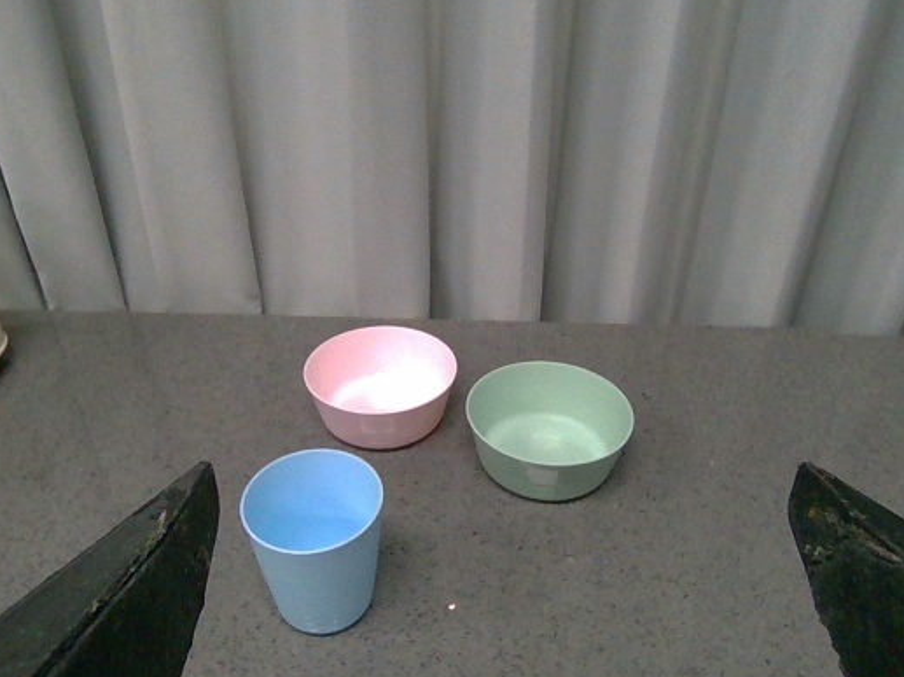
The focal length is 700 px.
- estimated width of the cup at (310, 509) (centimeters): 7
